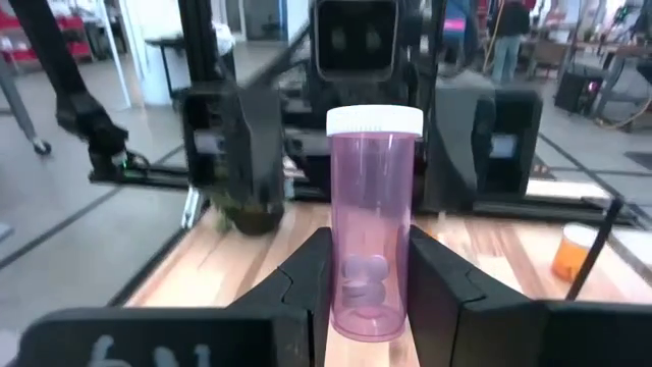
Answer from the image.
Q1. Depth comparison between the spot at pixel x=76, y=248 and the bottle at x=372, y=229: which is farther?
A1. The spot at pixel x=76, y=248

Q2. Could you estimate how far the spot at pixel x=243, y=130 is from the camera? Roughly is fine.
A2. Roughly 15 centimeters

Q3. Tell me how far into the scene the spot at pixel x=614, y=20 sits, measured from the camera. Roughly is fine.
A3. Roughly 374 centimeters

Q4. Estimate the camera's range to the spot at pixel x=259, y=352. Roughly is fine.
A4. Roughly 4 centimeters

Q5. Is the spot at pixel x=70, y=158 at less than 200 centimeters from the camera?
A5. No

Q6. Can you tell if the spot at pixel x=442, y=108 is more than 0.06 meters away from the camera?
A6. Yes

